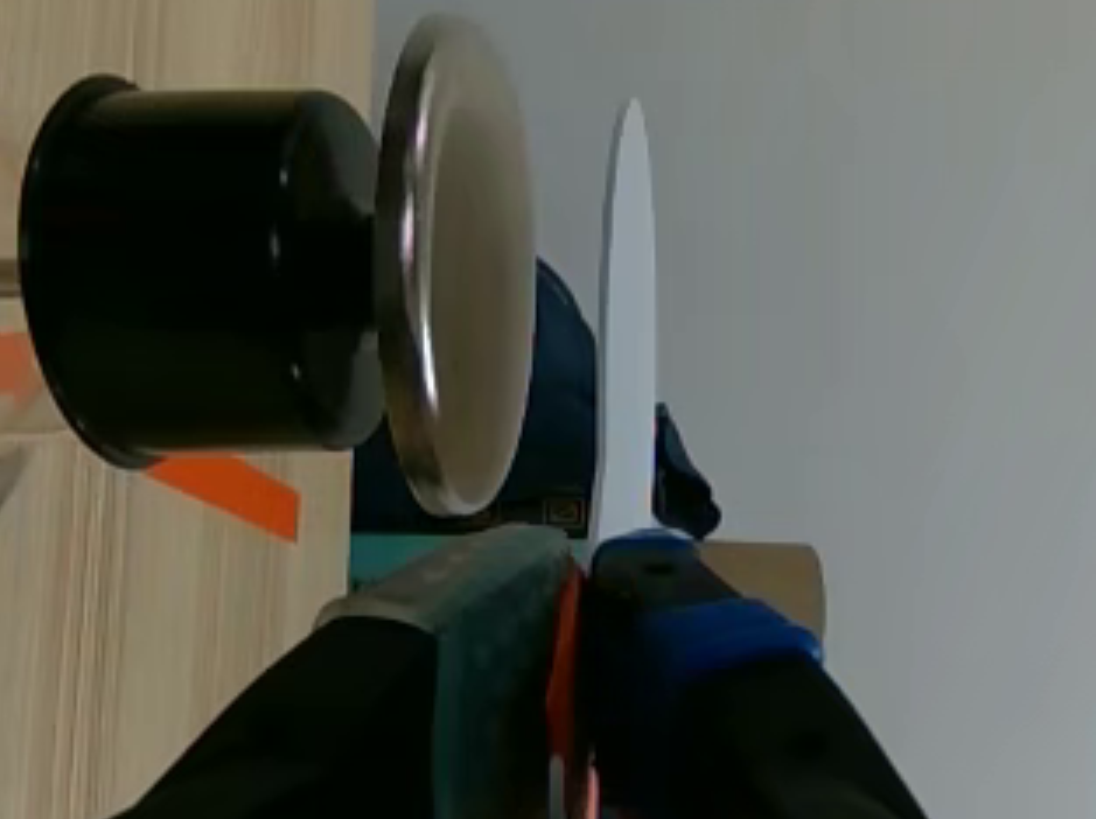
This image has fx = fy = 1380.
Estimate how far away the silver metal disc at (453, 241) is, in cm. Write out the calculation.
Physical span ≈ 4.9 cm
Endpoints: (453, 15), (453, 512)
Span in the image = 512 - 15 = 497 px
Depth = focal length * physical span / span in the image = 1380 * 4.9 / 497 = 13.6 cm
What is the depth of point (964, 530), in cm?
122.7
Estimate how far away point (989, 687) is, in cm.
133.1
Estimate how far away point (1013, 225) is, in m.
1.069
